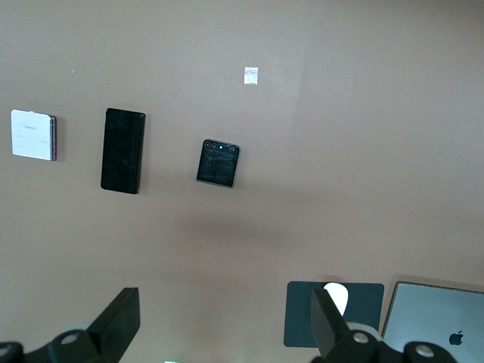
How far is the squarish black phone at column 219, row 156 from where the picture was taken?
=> around 22.1 inches
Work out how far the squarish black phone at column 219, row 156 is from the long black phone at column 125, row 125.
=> around 7.3 inches
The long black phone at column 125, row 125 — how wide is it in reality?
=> around 2.9 inches
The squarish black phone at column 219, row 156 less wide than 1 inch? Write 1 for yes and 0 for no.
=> 0
